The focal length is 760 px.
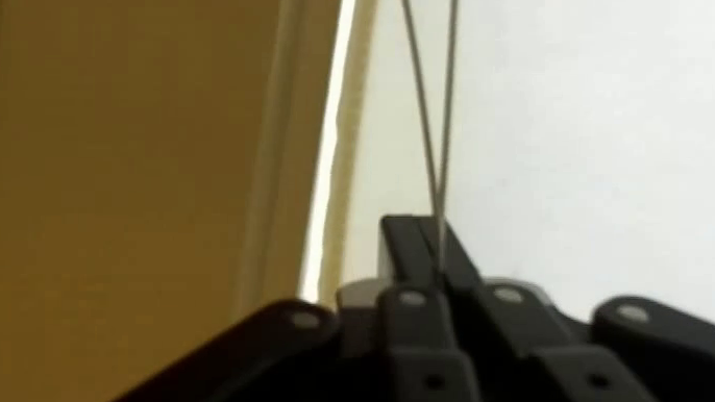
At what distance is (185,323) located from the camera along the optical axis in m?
0.228

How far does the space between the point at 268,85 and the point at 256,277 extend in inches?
2.10

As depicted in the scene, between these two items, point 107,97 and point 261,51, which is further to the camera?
point 107,97

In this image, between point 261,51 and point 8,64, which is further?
point 8,64

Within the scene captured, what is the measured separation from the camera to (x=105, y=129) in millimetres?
249

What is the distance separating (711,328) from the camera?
0.125 meters

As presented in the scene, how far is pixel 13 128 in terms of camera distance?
0.920 feet

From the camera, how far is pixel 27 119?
0.903 feet

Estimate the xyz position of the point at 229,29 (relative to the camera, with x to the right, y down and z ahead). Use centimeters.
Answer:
(-3.7, -4.9, 21.6)

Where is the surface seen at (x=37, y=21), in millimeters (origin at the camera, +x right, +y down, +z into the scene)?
(-119, -67, 271)

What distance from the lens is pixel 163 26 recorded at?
9.14 inches

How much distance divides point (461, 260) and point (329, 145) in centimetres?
6.8

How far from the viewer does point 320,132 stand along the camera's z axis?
202 mm

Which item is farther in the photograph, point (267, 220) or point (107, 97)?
point (107, 97)

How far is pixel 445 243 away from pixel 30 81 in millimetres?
191

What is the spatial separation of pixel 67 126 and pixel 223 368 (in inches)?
7.21

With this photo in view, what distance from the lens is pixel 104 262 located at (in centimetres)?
25.1

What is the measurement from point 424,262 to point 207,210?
0.095 m

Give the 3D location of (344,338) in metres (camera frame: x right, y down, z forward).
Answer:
(-0.002, 0.022, 0.125)

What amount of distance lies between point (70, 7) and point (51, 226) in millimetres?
79

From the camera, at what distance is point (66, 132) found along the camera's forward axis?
263mm
